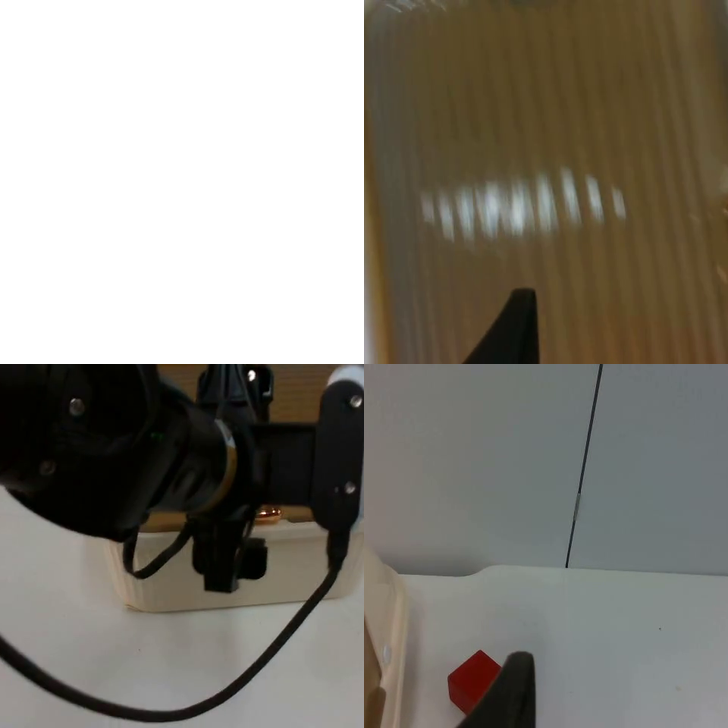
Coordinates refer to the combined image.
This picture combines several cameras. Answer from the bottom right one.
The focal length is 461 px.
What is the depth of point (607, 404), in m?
0.518
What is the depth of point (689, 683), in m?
0.586
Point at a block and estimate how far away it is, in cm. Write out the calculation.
Position in the image: (473, 678)
Opposite edges: (452, 702), (488, 656)
Size in the image = √((488 - 452)² + (702 - 656)²) = 58 px
Real size ≈ 6.5 cm
Depth = focal length × real size / size in the image = 461 × 6.5 / 58 = 51.7 cm
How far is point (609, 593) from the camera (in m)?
0.685
